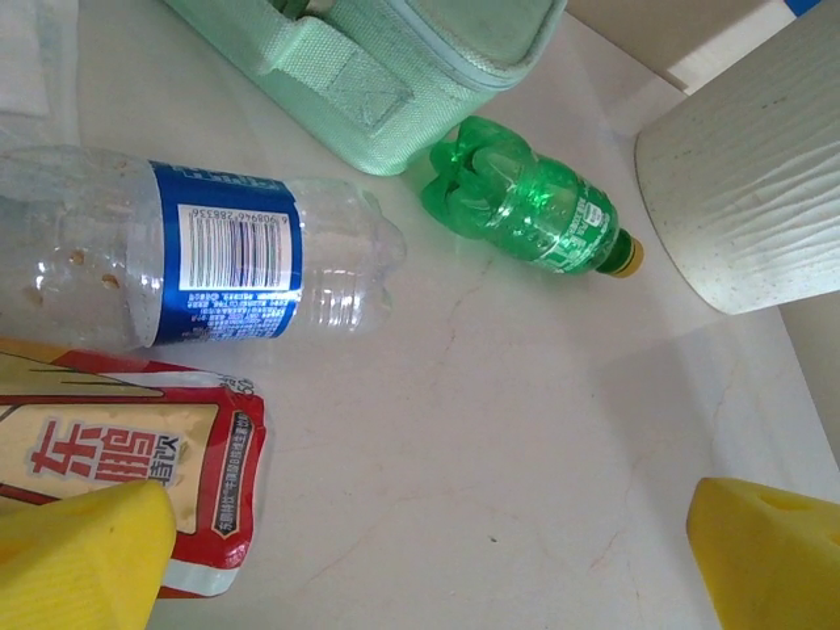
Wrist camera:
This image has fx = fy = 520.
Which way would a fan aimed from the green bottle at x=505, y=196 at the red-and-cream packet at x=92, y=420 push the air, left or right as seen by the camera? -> left
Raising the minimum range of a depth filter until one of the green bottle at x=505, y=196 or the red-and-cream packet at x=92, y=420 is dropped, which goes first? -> the red-and-cream packet
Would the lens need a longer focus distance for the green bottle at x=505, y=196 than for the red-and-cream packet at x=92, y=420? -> yes
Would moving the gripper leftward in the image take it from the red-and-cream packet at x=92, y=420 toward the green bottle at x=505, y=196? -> no
